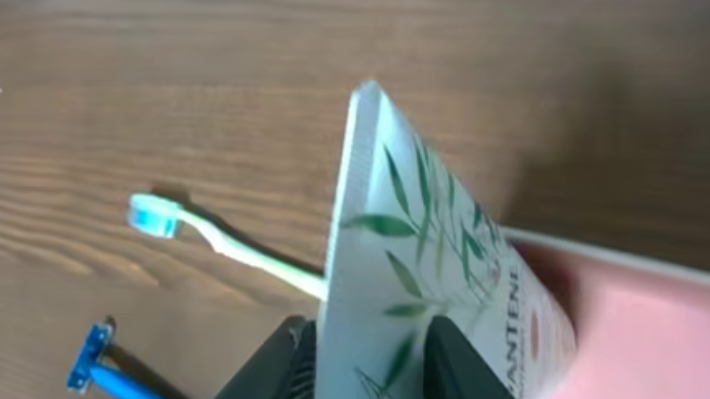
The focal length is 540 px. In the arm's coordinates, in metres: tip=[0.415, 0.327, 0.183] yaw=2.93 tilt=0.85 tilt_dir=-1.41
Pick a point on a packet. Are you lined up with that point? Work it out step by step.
Packet: pixel (422, 262)
Going straight down, the gripper lands at: (362, 360)
Error right in the image ≈ 0.012 m
Error up in the image ≈ 0.016 m
Image right, in the arm's axes = (cos(yaw), sin(yaw)) = (cos(2.93), sin(2.93)) = (-0.978, 0.210)
Image up, in the arm's axes = (-sin(yaw), cos(yaw)) = (-0.210, -0.978)
Move = error right × image right + error up × image up = 0.012 × (-0.978, 0.210) + 0.016 × (-0.210, -0.978) = (-0.015, -0.013) m
Goal = tip + move = (0.415, 0.327) + (-0.015, -0.013) = (0.400, 0.314) m
Distance to move = √((-0.015)² + (-0.013)²) = 0.01985 m
Lined up (within 0.02 m)? 0.01985 < 0.02, so yes
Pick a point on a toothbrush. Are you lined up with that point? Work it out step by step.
Toothbrush: pixel (158, 213)
Going straight down, the gripper lands at: (362, 360)
Error right in the image ≈ -0.212 m
Error up in the image ≈ 0.086 m
Image right, in the arm's axes = (cos(yaw), sin(yaw)) = (cos(2.93), sin(2.93)) = (-0.978, 0.210)
Image up, in the arm's axes = (-sin(yaw), cos(yaw)) = (-0.210, -0.978)
Move = error right × image right + error up × image up = -0.212 × (-0.978, 0.210) + 0.086 × (-0.210, -0.978) = (0.189, -0.129) m
Goal = tip + move = (0.415, 0.327) + (0.189, -0.129) = (0.604, 0.198) m
Distance to move = √(0.189² + (-0.129)²) = 0.229 m
Lined up (within 0.02 m)? 0.229 ≥ 0.02, so no
